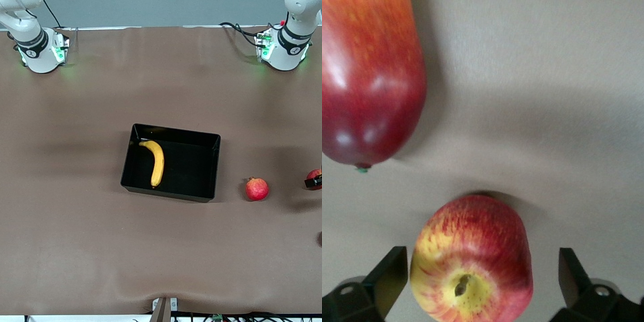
Q: how far left right up down to get on the apple at x=472, y=259
A: 3 millimetres left, 18 millimetres up
